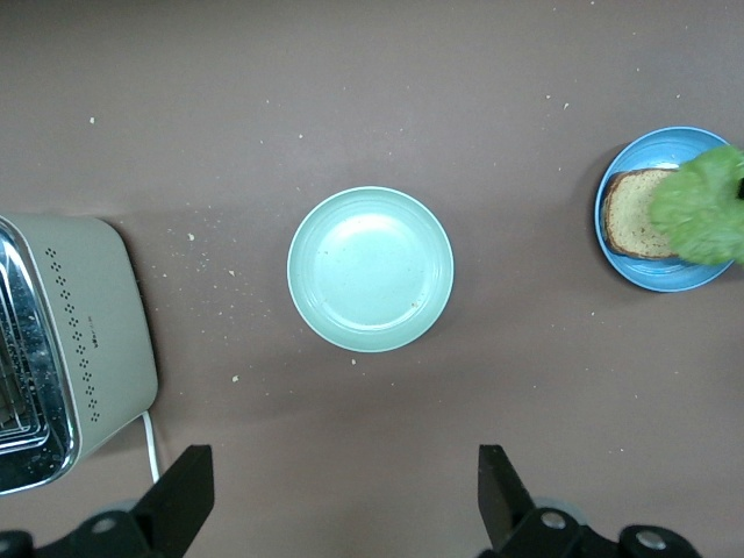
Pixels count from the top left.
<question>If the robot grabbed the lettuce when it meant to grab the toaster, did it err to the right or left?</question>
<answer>right</answer>
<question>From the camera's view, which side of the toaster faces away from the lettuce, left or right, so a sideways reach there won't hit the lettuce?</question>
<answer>left</answer>
